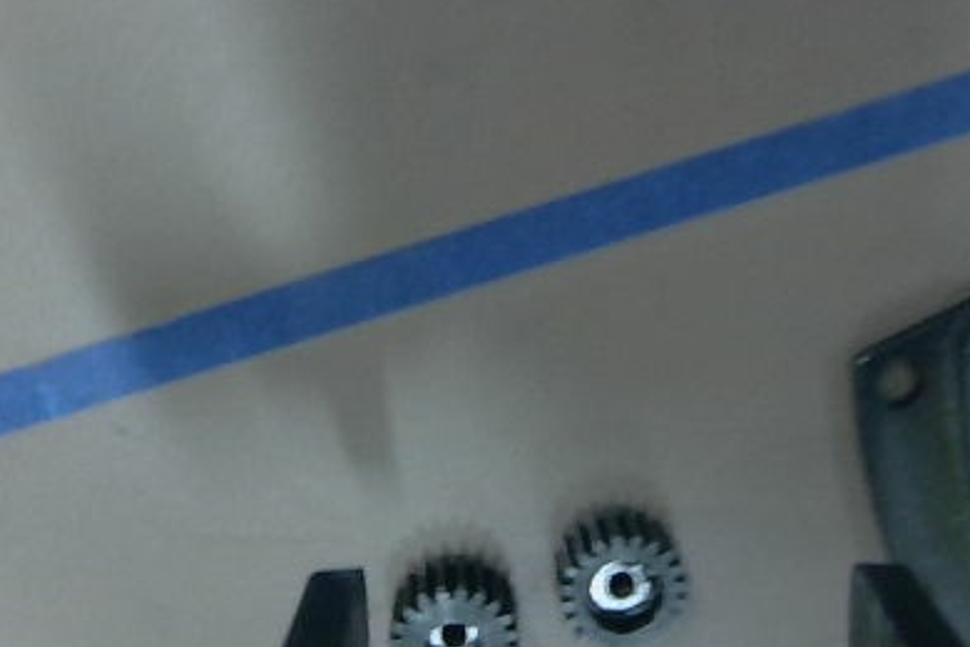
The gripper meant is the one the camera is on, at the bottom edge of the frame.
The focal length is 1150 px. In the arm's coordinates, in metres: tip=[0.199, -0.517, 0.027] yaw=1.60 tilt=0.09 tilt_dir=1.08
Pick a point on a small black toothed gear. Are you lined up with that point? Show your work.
Small black toothed gear: at (618, 563)
Spot straight below the gripper: (573, 507)
Offset right in the image ≈ 0.007 m
Offset up in the image ≈ -0.009 m
Image right, in the arm's axes = (cos(yaw), sin(yaw)) = (cos(1.60), sin(1.60)) = (-0.029, 1.000)
Image up, in the arm's axes = (-sin(yaw), cos(yaw)) = (-1.000, -0.029)
Move = offset right × image right + offset up × image up = 0.007 × (-0.029, 1.000) + (-0.009) × (-1.000, -0.029) = (0.009, 0.007) m
New position = tip + move = (0.199, -0.517) + (0.009, 0.007) = (0.208, -0.510) m
Distance to move = √(0.009² + 0.007²) = 0.011 m
Lined up (within 0.02 m)? 0.011 < 0.02, so yes
